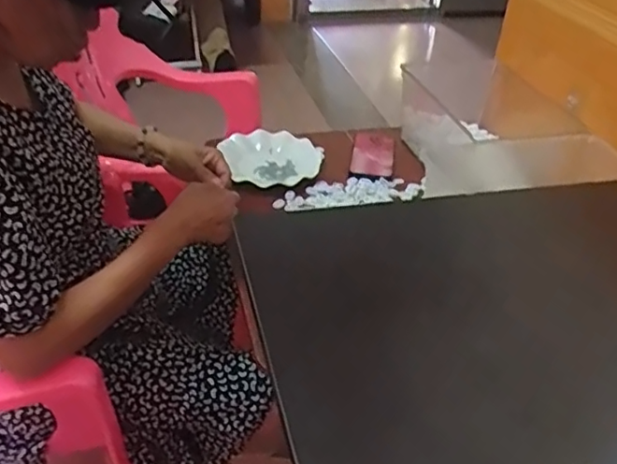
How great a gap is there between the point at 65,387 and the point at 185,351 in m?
0.191

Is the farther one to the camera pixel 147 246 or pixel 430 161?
pixel 430 161

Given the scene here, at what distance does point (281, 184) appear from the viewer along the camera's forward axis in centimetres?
102.5

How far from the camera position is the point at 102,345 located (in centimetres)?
87.4

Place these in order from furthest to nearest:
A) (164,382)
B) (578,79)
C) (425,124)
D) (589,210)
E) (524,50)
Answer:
(425,124), (524,50), (578,79), (164,382), (589,210)

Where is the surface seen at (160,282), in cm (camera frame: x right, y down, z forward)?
(-25.8, 8.9, 106.2)

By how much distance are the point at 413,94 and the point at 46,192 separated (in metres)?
0.736

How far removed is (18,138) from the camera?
71.9cm

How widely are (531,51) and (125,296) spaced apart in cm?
80.4

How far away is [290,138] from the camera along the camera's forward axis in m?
1.187

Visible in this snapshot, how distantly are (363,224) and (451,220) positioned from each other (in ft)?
0.352

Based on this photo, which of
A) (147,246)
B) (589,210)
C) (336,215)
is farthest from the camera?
(147,246)

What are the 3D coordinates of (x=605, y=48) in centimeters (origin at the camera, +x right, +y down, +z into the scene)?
(44.9, -27.8, 92.2)

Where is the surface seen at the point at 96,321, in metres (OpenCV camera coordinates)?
(-0.262, 0.110, 0.755)

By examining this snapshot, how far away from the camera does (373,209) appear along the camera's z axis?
625 mm

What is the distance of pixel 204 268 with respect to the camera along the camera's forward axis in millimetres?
1115

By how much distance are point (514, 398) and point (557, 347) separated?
7.9 cm

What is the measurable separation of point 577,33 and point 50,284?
0.862m

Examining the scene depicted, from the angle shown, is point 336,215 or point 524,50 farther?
point 524,50

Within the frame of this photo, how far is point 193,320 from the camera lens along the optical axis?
110.8cm

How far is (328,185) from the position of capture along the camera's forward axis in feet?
3.490

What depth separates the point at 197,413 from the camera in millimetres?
885

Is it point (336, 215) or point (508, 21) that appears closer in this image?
point (336, 215)
